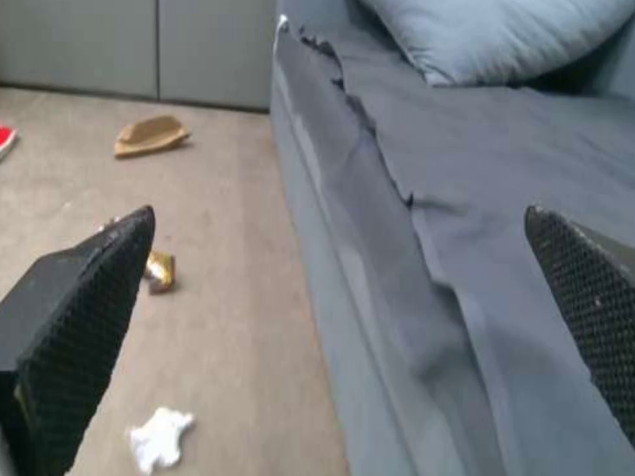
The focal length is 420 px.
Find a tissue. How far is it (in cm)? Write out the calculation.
Position in the image: (160, 437)
Opposite edges: (148, 419), (179, 460)
Span in pixels = √((179 - 148)² + (460 - 419)²) = 51 px
Real span ≈ 6.3 cm
Depth = focal length × real span / span in pixels = 420 × 6.3 / 51 = 51.9 cm
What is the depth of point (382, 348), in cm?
37.8
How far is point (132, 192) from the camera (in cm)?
100.9
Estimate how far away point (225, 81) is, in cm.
152.8
